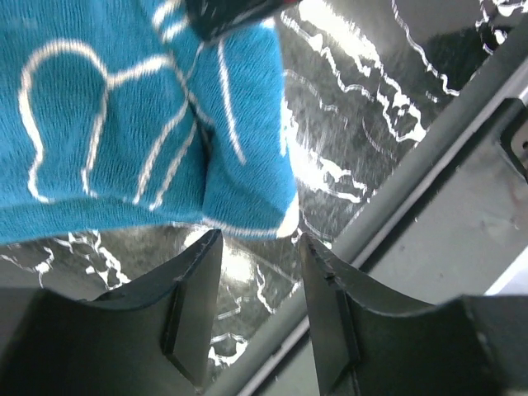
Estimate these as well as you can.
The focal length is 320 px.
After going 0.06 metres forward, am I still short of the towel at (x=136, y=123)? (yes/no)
no
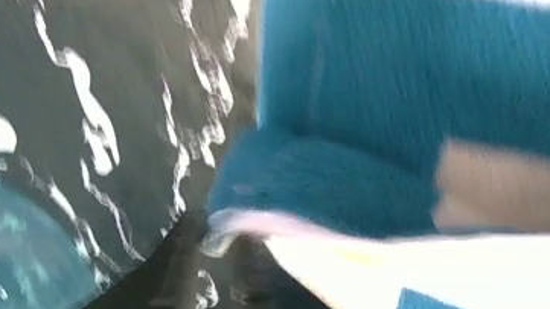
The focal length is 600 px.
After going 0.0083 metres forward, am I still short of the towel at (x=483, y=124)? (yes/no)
yes
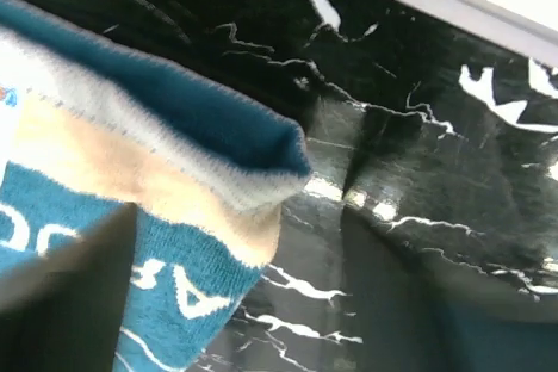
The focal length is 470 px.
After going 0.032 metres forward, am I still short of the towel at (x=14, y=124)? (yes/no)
no
